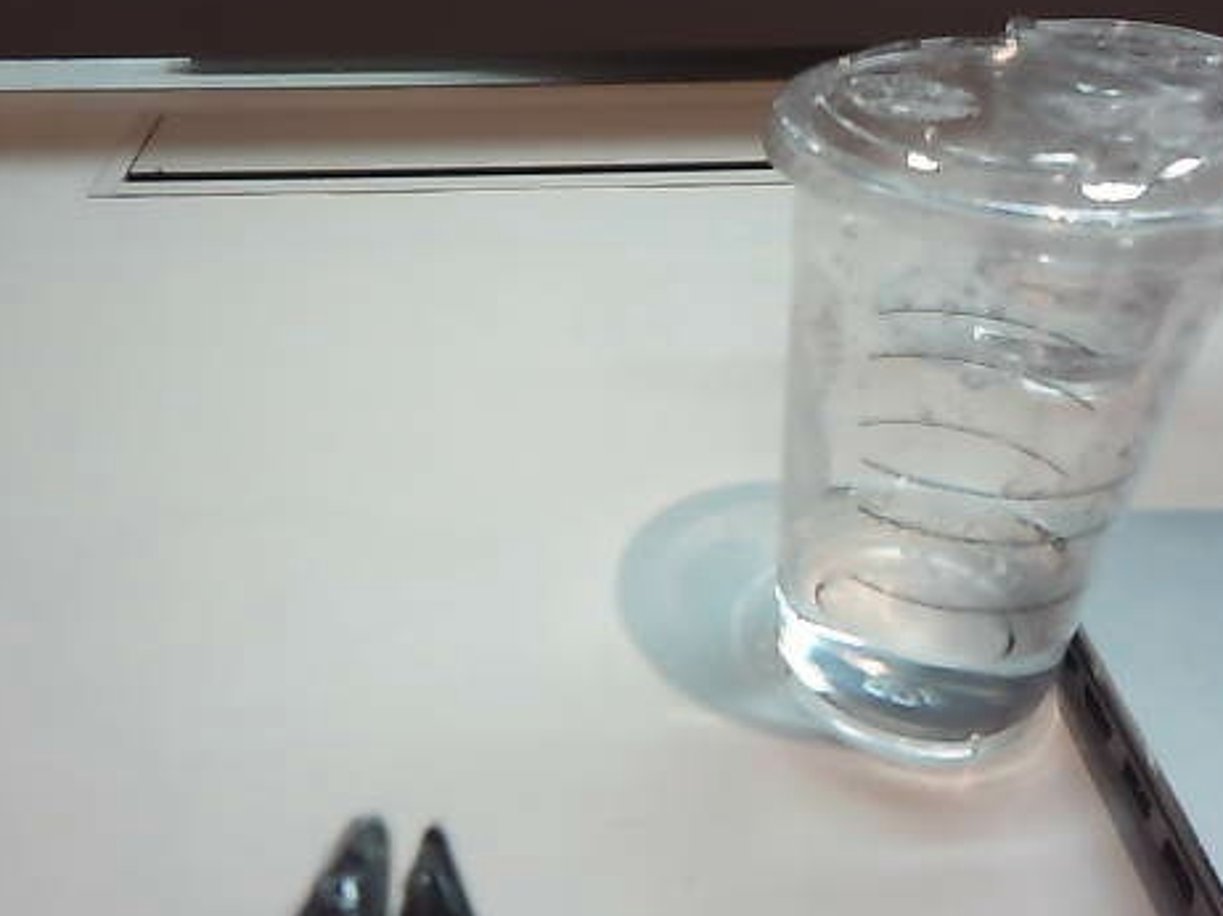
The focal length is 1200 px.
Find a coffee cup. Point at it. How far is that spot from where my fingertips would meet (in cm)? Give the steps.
Where the fingertips would meet: at (402, 873), depth ≈ 9.5 cm
Coffee cup: at (1015, 366), depth ≈ 22.2 cm
Ahead = object depth - fingertip depth = 22.2 - 9.5 = 12.7 cm
Right of the fingertips ≈ 10.1 cm
Down from the fingertips ≈ -4.3 cm
Total distance = √(ahead² + right² + down²) = √(12.7² + 10.1² + (-4.3)²) = 16.8 cm
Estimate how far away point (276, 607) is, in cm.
33.1
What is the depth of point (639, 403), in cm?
41.8
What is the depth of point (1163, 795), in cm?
25.3
